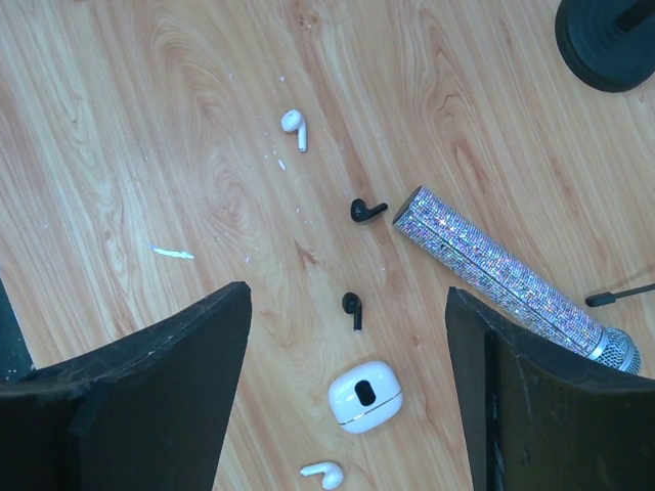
- How far away does the glittery silver microphone at pixel 513,281 sit from the point where this was shot? Use centimetres. Just the number.
= 32.3
- I'd like to know the distance between the glittery silver microphone at pixel 513,281 and the closed white case at pixel 364,395. Use centimetres. Just the number.
= 14.0
- What's the depth to the spot at pixel 391,191? Use centimetres. Just the number.
= 35.9
- Tell me how far it is between the spot at pixel 459,197 and the spot at pixel 391,191. Use centimetres. Just the number.
= 5.9
- Give me the range from the camera to the spot at pixel 459,197. Use centimetres. Just the number.
= 36.5
- How far into the scene is the closed white case at pixel 364,395, counting from the camera? Use centimetres. Just the number.
= 32.1
- From where the camera stands, is the spot at pixel 306,143 or the spot at pixel 183,441 closer?
= spot at pixel 183,441
- What is the depth value of the spot at pixel 369,457? Use centimetres. Just the number.
= 34.1
